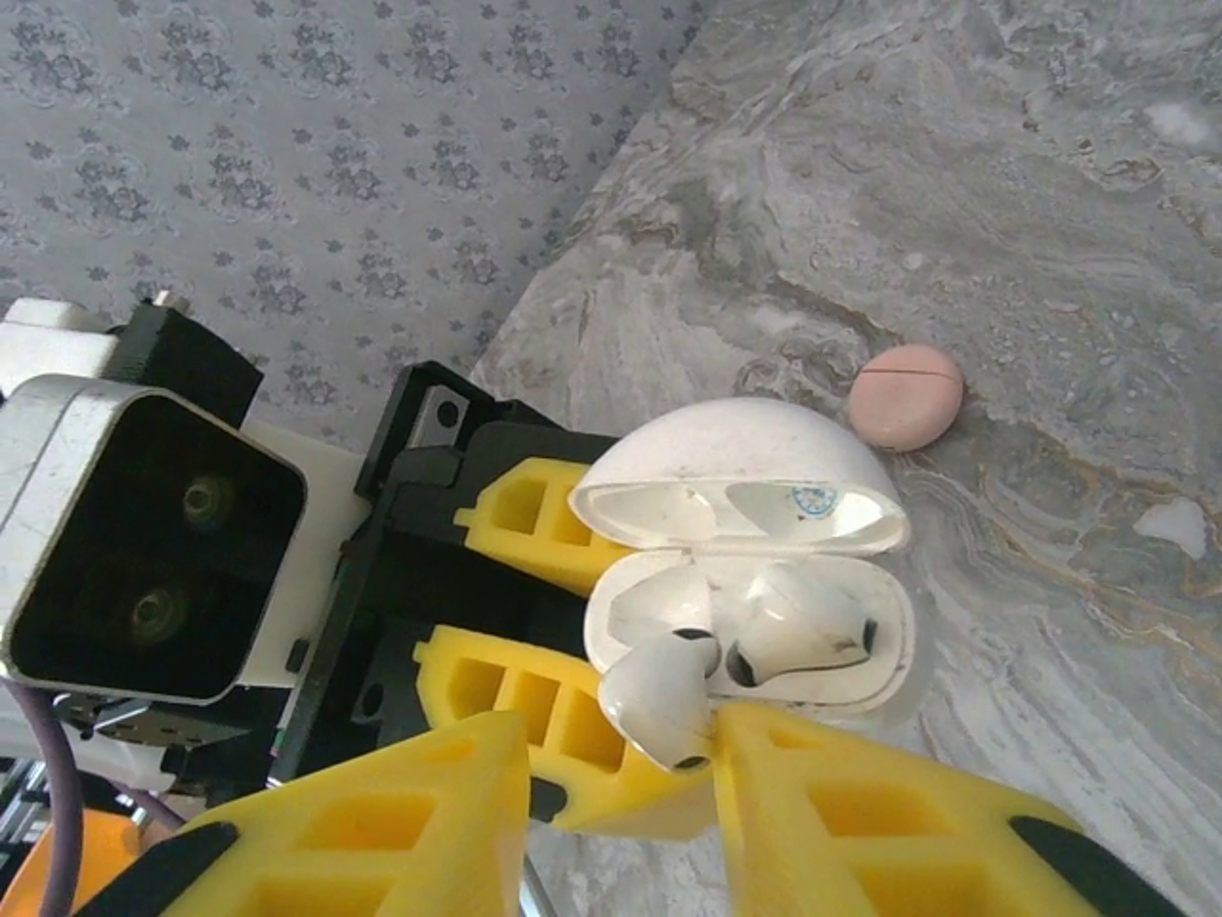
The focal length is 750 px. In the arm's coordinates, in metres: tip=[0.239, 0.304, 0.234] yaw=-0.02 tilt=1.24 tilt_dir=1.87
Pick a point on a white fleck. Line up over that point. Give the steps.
White fleck: at (1169, 526)
Going straight down, the gripper lands at: (622, 741)
Offset right in the picture ≈ 0.061 m
Offset up in the picture ≈ 0.106 m
Picture right, in the arm's axes = (cos(yaw), sin(yaw)) = (cos(-0.02), sin(-0.02)) = (1.000, -0.020)
Picture up, in the arm's axes = (-sin(yaw), cos(yaw)) = (0.020, 1.000)
Move = offset right × picture right + offset up × picture up = 0.061 × (1.000, -0.020) + 0.106 × (0.020, 1.000) = (0.063, 0.105) m
Target = tip + move = (0.239, 0.304) + (0.063, 0.105) = (0.302, 0.409) m
Distance to move = √(0.063² + 0.105²) = 0.122 m
Lined up before the move (within 0.02 m)? 0.122 ≥ 0.02, so no
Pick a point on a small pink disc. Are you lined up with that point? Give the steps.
Small pink disc: at (907, 396)
Going straight down, the gripper lands at: (622, 741)
Offset right in the picture ≈ 0.000 m
Offset up in the picture ≈ 0.189 m
Picture right, in the arm's axes = (cos(yaw), sin(yaw)) = (cos(-0.02), sin(-0.02)) = (1.000, -0.020)
Picture up, in the arm's axes = (-sin(yaw), cos(yaw)) = (0.020, 1.000)
Move = offset right × picture right + offset up × picture up = 0.000 × (1.000, -0.020) + 0.189 × (0.020, 1.000) = (0.004, 0.189) m
Target = tip + move = (0.239, 0.304) + (0.004, 0.189) = (0.243, 0.493) m
Distance to move = √(0.004² + 0.189²) = 0.189 m
Lined up (within 0.02 m)? 0.189 ≥ 0.02, so no
